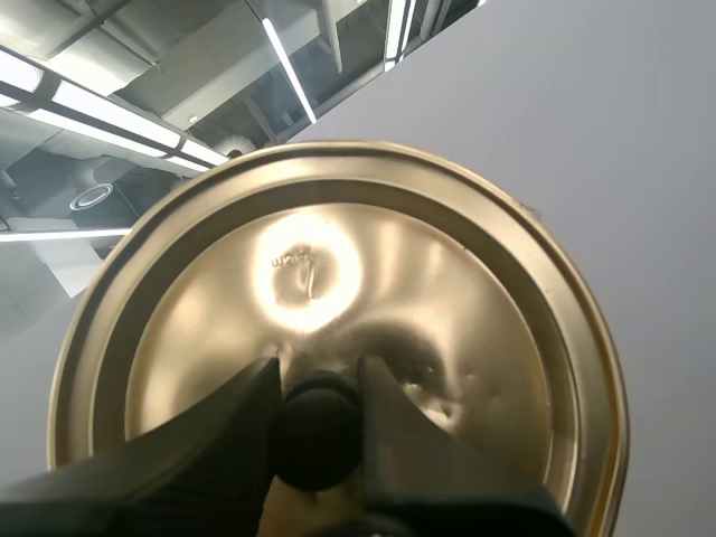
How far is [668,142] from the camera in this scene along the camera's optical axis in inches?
14.40

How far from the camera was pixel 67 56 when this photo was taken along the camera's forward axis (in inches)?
72.61

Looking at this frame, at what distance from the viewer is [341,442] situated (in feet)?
0.37

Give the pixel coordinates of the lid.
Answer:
(337, 291)

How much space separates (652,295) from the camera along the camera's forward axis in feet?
1.22

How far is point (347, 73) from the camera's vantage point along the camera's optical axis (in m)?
2.96

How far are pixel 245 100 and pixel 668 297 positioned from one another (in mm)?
2773

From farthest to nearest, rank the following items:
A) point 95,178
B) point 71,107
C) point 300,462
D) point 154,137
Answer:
point 95,178, point 154,137, point 71,107, point 300,462

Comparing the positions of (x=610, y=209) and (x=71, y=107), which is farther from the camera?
(x=71, y=107)

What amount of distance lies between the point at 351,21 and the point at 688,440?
9.097 feet

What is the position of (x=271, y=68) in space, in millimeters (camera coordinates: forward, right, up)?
(2556, -559, 1175)

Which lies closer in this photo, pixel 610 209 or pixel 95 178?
pixel 610 209

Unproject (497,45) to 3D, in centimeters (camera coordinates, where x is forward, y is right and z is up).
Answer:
(37.7, 11.5, 19.4)

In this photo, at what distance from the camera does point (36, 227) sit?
2029 millimetres

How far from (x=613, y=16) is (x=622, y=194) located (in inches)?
6.11

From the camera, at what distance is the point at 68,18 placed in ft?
5.54

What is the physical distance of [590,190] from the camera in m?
0.37

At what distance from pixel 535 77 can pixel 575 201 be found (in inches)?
4.46
